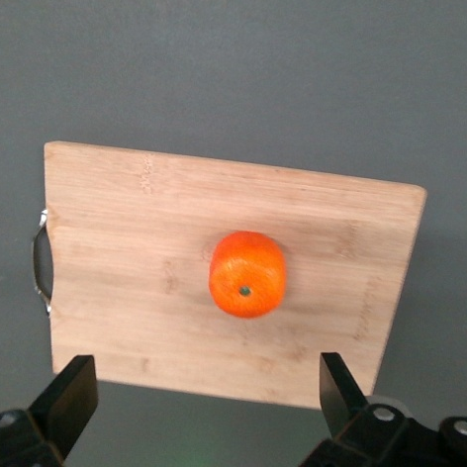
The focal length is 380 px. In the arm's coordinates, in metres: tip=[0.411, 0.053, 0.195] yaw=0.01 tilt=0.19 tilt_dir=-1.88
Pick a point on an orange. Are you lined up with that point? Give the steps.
Orange: at (246, 271)
Where the gripper would land: (230, 267)
Offset right in the picture ≈ 0.013 m
Offset up in the picture ≈ -0.003 m
Picture right, in the arm's axes = (cos(yaw), sin(yaw)) = (cos(0.01), sin(0.01)) = (1.000, 0.010)
Picture up, in the arm's axes = (-sin(yaw), cos(yaw)) = (-0.010, 1.000)
Move = offset right × picture right + offset up × picture up = 0.013 × (1.000, 0.010) + (-0.003) × (-0.010, 1.000) = (0.013, -0.003) m
Goal = tip + move = (0.411, 0.053) + (0.013, -0.003) = (0.424, 0.050) m
Distance to move = √(0.013² + (-0.003)²) = 0.013 m
Lined up (within 0.02 m)? 0.013 < 0.02, so yes
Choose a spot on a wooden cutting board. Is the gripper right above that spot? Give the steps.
Wooden cutting board: at (139, 219)
Where the gripper would land: (230, 267)
Offset right in the picture ≈ -0.085 m
Offset up in the picture ≈ 0.026 m
Picture right, in the arm's axes = (cos(yaw), sin(yaw)) = (cos(0.01), sin(0.01)) = (1.000, 0.010)
Picture up, in the arm's axes = (-sin(yaw), cos(yaw)) = (-0.010, 1.000)
Move = offset right × picture right + offset up × picture up = -0.085 × (1.000, 0.010) + 0.026 × (-0.010, 1.000) = (-0.085, 0.025) m
Goal = tip + move = (0.411, 0.053) + (-0.085, 0.025) = (0.326, 0.078) m
Distance to move = √((-0.085)² + 0.025²) = 0.089 m
Lined up (within 0.02 m)? 0.089 ≥ 0.02, so no
